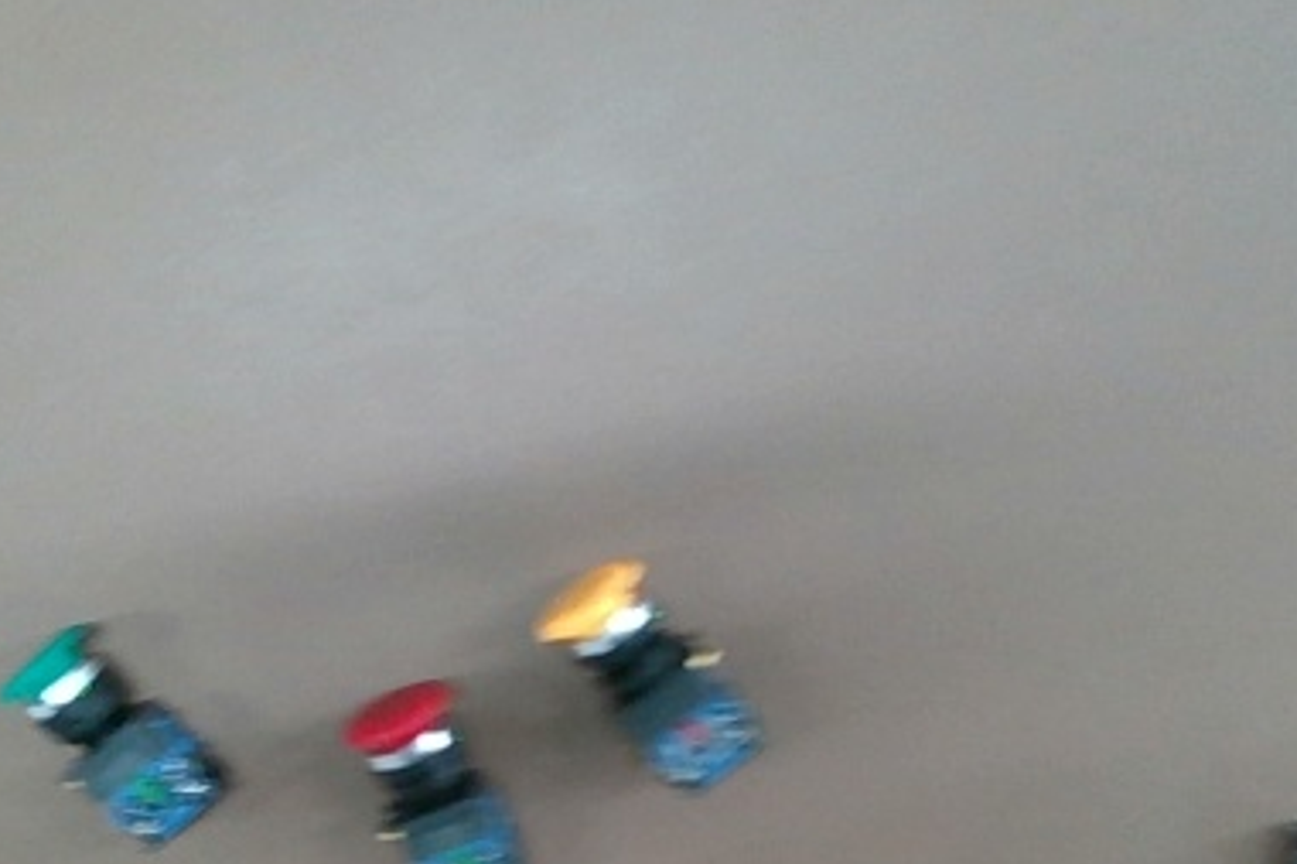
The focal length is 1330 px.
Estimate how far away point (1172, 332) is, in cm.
45.3
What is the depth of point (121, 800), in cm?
46.2
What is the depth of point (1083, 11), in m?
0.43
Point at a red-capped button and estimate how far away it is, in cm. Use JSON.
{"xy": [411, 708], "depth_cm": 46.1}
